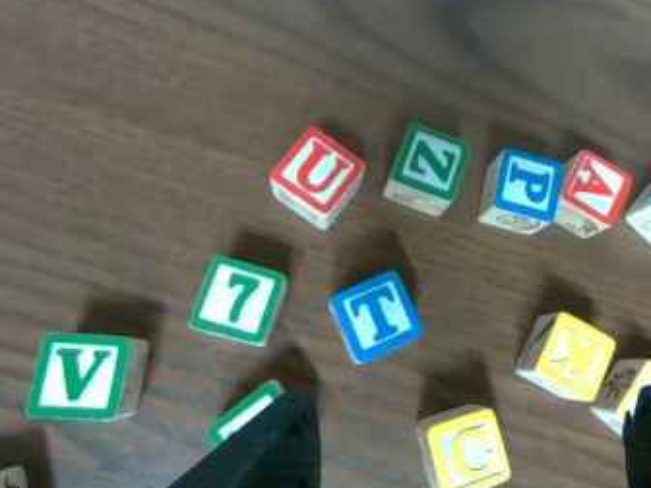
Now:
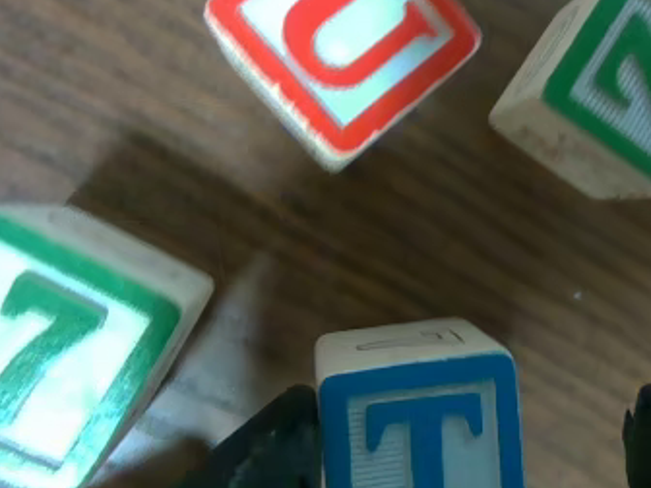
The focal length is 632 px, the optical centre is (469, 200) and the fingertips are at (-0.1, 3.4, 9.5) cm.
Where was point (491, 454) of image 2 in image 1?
[401, 307]
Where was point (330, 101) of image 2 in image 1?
[317, 197]
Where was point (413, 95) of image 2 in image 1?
[345, 189]
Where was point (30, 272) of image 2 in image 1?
[234, 273]
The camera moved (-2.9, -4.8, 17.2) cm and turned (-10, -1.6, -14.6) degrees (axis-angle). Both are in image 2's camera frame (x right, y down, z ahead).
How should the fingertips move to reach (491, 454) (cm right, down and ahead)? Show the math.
In image 1: (401, 307)
Lens distortion: small
Without the rotation = (401, 307) rotated by (10, 1.6, 14.6) degrees = (409, 179)
Parallax in y = 179 − 454 = -275 px
Pixels from centre = 179 − 200 = -21 px
Depth = (focal length × move down − pixels from centre × move ahead) ÷ parallax = (632 × (-4.8) − (-21) × 17.2) ÷ (-275) = (-3033.6 − (-361.2)) ÷ (-275) = -2672.4 ÷ (-275) = 9.7 cm
Right of the camera = (x − centre x) × depth ÷ focal length = (491 − 469) × 9.7 ÷ 632 = 0.3 cm
Down from the camera = (y − centre y) × depth ÷ focal length = (454 − 200) × 9.7 ÷ 632 = 3.9 cm
Offset = (right, down, depth) − fingertips = (0.3, 3.9, 9.7) − (-0.1, 3.4, 9.5) = (0.4, 0.5, 0.2) cm
Would the fingertips close on that exact spot? yes
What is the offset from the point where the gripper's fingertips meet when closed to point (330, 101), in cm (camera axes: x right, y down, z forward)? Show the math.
In image 1: (317, 197)
Lens distortion: small
Without the rotation = (317, 197) rotated by (10, 1.6, 14.6) degrees = (352, 50)
Parallax in y = 50 − 101 = -51 px
Pixels from centre = 50 − 200 = -150 px
Depth = (focal length × move down − pixels from centre × move ahead) ÷ parallax = (632 × (-4.8) − (-150) × 17.2) ÷ (-51) = (-3033.6 − (-2580)) ÷ (-51) = -453.6 ÷ (-51) = 8.9 cm
Right of the camera = (x − centre x) × depth ÷ focal length = (330 − 469) × 8.9 ÷ 632 = -2.0 cm
Down from the camera = (y − centre y) × depth ÷ focal length = (101 − 200) × 8.9 ÷ 632 = -1.4 cm
Offset = (right, down, depth) − fingertips = (-2.0, -1.4, 8.9) − (-0.1, 3.4, 9.5) = (-1.9, -4.8, -0.6) cm
Would the fingertips close on that exact spot? no
